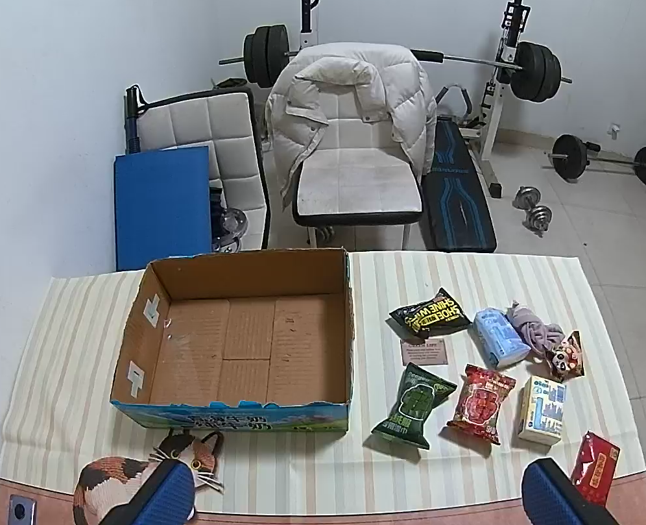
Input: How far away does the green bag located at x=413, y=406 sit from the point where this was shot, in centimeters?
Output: 49.6 centimeters
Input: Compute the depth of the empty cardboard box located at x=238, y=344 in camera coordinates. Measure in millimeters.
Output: 615 millimeters
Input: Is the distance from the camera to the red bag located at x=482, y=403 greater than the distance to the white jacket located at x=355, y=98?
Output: No
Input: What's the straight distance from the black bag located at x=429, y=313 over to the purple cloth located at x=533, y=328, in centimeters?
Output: 17.4 centimeters
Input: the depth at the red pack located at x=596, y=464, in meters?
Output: 0.429 meters
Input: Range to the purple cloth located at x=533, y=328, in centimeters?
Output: 56.9 centimeters
